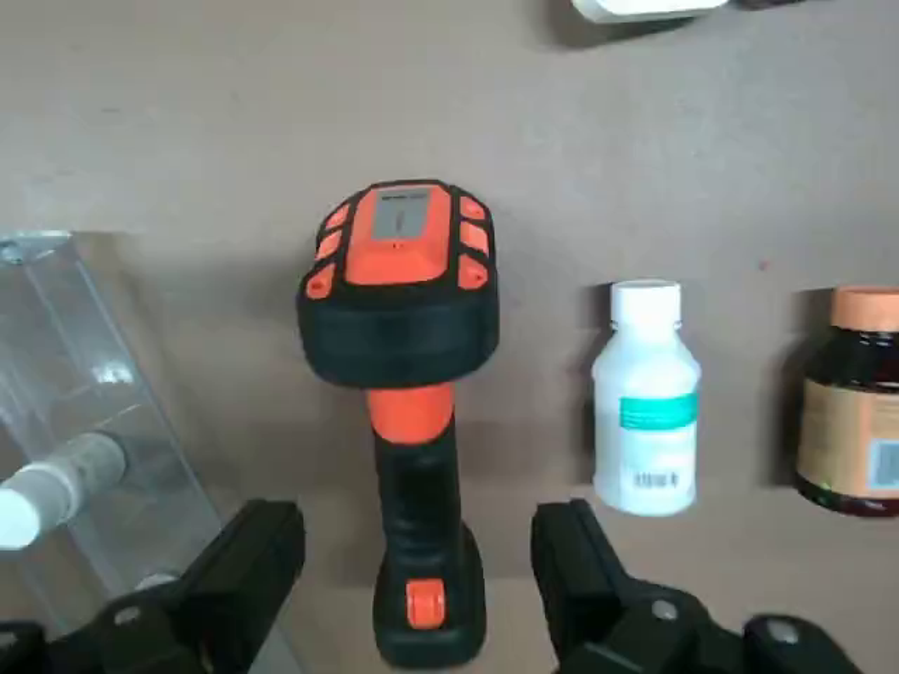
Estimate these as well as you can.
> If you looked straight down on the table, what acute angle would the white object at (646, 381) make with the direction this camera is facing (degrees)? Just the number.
4
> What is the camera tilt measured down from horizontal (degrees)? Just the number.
77
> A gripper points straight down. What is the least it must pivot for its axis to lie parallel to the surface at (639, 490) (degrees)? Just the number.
67
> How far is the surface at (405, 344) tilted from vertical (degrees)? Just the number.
89
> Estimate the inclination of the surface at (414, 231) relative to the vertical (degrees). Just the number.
24
